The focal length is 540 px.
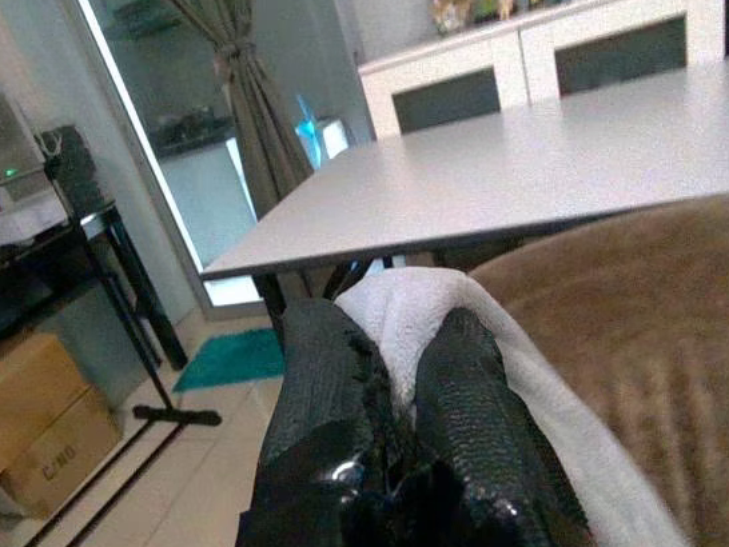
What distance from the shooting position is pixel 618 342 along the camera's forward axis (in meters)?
0.481

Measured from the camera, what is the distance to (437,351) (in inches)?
2.96

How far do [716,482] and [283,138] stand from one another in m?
1.315

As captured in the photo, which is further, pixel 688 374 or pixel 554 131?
pixel 554 131

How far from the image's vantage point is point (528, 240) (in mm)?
621

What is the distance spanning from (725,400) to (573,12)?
2.806ft

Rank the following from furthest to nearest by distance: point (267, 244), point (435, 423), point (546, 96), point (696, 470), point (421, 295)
point (546, 96) → point (267, 244) → point (696, 470) → point (421, 295) → point (435, 423)

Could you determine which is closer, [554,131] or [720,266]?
[720,266]

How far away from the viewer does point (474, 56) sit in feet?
3.678

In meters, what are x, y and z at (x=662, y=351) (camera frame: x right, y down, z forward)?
(0.254, 0.067, 0.470)

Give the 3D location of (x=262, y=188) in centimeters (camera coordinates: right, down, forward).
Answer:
(-30.6, -25.3, 160.6)

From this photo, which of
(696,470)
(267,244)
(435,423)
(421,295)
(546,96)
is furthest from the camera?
(546,96)

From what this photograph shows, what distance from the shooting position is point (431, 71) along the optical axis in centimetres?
115.5

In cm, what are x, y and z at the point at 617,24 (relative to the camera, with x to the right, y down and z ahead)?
(47.7, -47.0, 103.2)

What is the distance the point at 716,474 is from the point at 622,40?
0.869 meters

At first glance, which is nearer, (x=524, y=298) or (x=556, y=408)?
(x=556, y=408)

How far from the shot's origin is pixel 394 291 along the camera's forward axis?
9.0 centimetres

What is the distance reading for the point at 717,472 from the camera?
17.83 inches

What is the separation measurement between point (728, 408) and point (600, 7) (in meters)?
0.857

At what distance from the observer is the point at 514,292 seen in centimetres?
52.7

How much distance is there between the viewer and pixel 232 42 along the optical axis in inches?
57.52

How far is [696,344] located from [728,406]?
5.3 cm
